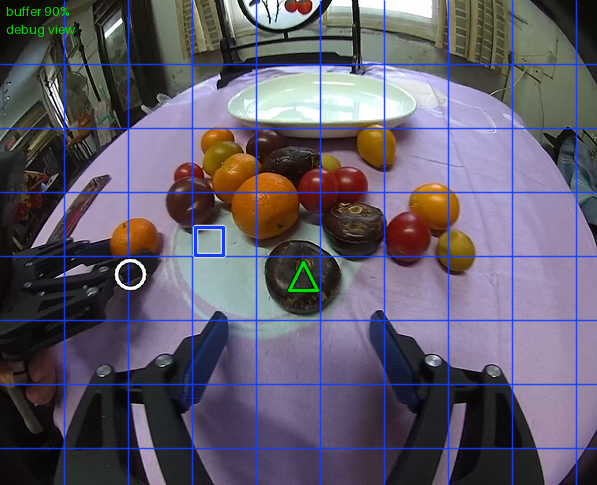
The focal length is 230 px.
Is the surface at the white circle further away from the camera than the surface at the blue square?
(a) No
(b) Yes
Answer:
a
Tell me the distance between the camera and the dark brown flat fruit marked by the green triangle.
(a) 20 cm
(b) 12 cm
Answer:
b
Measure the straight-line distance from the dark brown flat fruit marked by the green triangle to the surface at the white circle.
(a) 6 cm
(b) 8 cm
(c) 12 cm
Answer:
c
